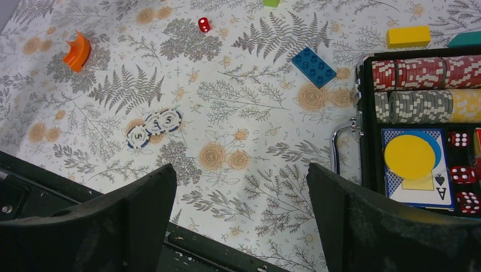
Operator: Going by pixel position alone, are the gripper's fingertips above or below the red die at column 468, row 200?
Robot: Above.
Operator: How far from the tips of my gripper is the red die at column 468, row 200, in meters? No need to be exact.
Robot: 0.27 m.
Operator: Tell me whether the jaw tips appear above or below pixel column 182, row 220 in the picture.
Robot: Above.
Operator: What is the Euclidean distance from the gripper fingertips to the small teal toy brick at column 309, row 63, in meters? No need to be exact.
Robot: 0.27 m.
